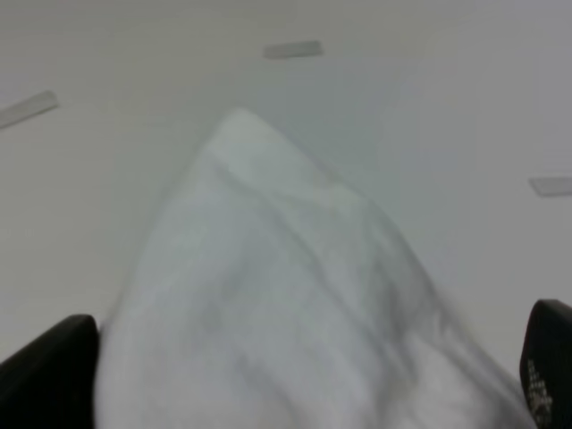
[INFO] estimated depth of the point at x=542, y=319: 11.6 centimetres
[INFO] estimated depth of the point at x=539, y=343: 11.7 centimetres
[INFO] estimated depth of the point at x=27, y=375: 9.6 centimetres
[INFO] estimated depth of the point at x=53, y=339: 10.8 centimetres
